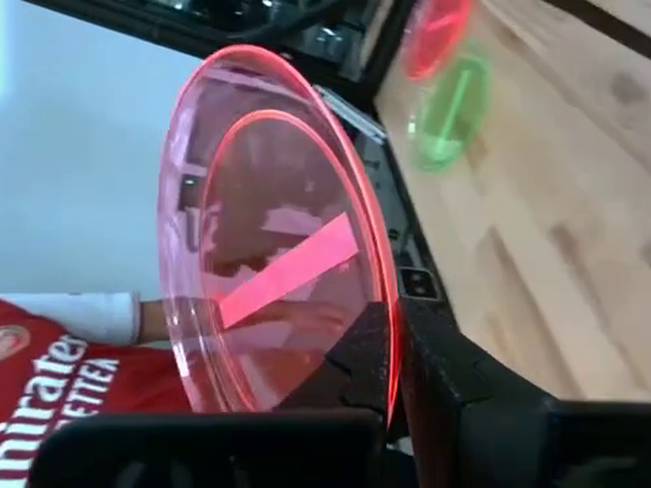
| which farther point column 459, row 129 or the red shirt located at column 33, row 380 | The red shirt located at column 33, row 380 |
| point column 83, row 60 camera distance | 313.0cm |
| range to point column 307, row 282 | 14.9cm |
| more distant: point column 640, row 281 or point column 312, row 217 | Point column 640, row 281 |
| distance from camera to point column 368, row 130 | 73.3cm |
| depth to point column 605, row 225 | 30.2cm |
